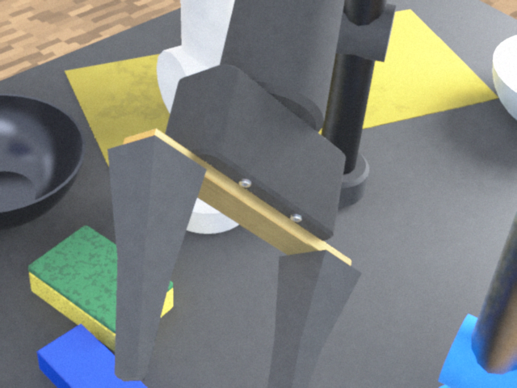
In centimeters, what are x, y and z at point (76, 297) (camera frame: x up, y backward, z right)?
(-8.8, -75.7, -15.5)

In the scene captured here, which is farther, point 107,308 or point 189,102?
point 107,308

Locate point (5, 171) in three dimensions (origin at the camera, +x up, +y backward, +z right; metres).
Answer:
(0.023, -0.909, -0.259)

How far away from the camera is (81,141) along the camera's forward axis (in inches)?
33.99

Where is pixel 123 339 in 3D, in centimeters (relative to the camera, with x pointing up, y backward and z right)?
(-5.2, -32.0, -4.8)

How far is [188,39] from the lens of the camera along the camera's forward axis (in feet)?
2.458

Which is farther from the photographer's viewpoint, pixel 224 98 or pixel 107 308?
pixel 107 308

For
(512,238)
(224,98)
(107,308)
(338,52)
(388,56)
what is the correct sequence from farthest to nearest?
(388,56), (338,52), (107,308), (512,238), (224,98)

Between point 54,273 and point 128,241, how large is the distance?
1.537 feet

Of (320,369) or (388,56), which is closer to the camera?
(320,369)

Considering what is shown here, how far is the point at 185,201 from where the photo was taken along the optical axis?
33.6cm

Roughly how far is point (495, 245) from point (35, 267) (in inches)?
17.48

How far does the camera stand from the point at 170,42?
1.112 metres

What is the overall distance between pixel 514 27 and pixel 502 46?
0.171 meters

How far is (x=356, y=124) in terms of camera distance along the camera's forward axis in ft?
2.804

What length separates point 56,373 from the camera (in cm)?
71.4

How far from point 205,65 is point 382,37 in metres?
0.156

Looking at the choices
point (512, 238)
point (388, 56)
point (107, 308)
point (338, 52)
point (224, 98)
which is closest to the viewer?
point (224, 98)

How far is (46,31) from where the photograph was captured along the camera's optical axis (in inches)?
110.05

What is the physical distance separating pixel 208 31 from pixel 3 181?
0.296 metres

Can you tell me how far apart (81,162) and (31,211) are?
0.070 metres

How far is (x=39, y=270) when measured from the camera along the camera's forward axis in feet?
2.549

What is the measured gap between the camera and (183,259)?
0.843 meters
